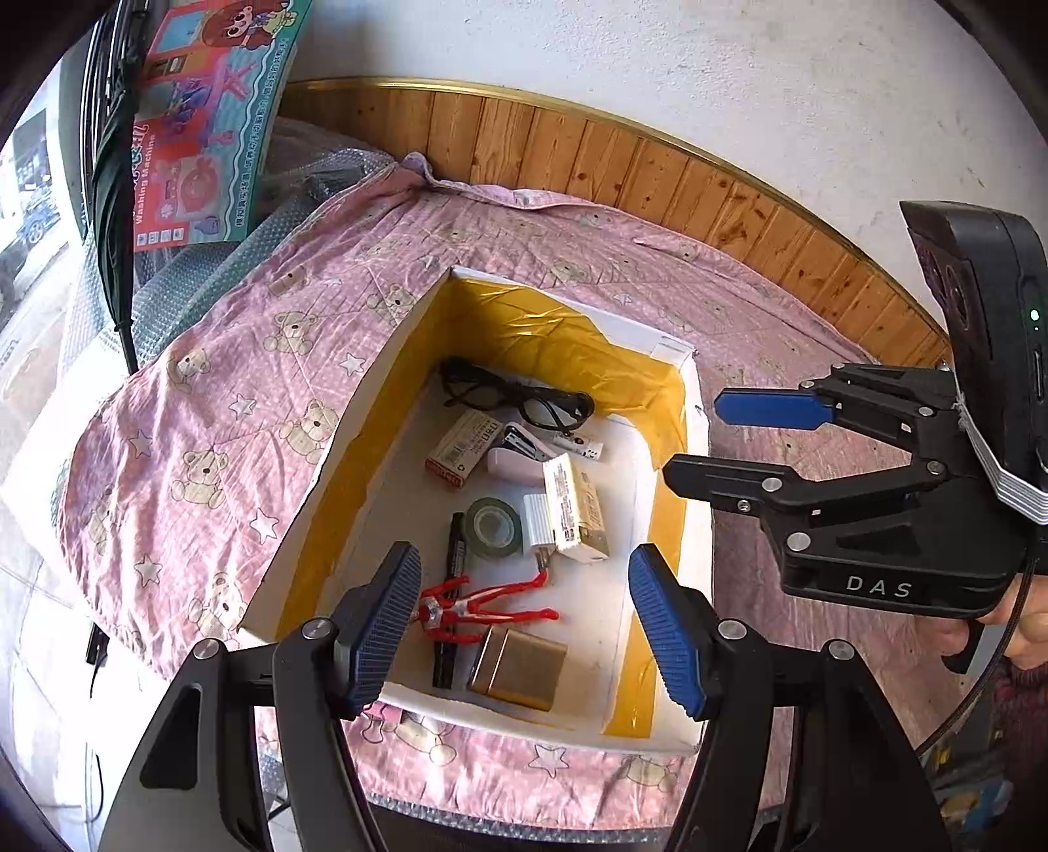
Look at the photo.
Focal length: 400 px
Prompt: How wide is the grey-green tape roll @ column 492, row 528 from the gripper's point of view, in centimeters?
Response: Roughly 4.7 cm.

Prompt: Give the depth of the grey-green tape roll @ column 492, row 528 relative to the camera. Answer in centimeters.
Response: Roughly 30.9 cm.

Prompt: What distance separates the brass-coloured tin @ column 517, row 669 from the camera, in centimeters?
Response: Roughly 21.8 cm.

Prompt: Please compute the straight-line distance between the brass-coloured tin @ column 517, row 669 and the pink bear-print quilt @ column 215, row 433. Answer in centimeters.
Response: Roughly 33.1 cm.

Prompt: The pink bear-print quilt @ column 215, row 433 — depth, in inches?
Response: Roughly 11.7 in.

